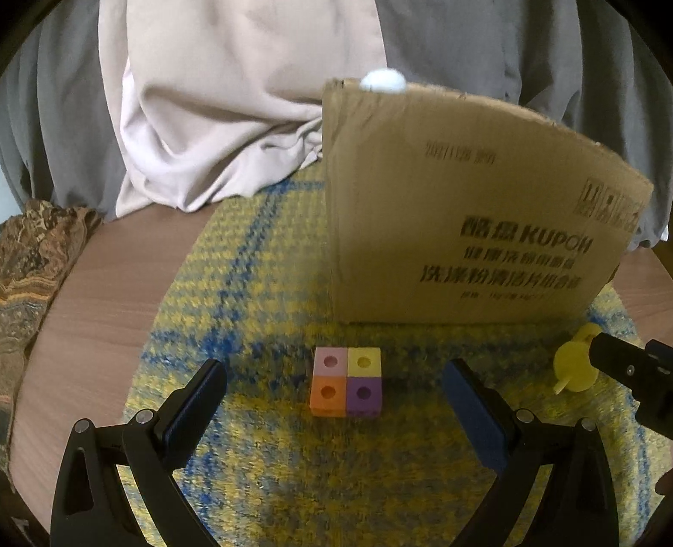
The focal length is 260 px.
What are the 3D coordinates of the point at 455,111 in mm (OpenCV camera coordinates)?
(47, -64, 82)

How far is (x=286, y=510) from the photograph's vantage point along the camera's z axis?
98 millimetres

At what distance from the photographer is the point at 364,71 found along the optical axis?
0.33 meters

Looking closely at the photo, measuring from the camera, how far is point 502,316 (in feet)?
0.56

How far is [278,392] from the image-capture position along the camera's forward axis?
15.4cm

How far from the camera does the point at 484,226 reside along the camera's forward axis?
118 millimetres

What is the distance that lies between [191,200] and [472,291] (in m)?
0.36

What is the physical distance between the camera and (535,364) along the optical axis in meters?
0.15

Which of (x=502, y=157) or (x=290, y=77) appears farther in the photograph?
(x=290, y=77)

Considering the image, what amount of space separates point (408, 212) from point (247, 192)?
294 mm

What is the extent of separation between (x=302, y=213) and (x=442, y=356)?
0.717ft

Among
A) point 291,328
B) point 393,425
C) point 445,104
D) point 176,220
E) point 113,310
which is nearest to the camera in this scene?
point 445,104

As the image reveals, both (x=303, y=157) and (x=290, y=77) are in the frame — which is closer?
(x=290, y=77)

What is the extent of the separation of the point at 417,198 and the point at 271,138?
33.9 centimetres

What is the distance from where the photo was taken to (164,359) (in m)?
0.17

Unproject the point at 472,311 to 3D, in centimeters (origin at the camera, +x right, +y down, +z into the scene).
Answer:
(9.6, 2.6, 16.7)

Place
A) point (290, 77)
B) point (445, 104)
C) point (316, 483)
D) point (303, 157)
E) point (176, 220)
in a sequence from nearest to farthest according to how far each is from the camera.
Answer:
1. point (445, 104)
2. point (316, 483)
3. point (290, 77)
4. point (176, 220)
5. point (303, 157)

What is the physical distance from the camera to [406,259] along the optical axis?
0.14m

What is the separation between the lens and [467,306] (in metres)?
0.16

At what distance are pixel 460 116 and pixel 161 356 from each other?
246 mm

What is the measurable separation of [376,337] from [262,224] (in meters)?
0.19

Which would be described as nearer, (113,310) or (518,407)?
(518,407)

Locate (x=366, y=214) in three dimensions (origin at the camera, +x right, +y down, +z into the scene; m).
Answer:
(0.014, -0.028, 0.122)
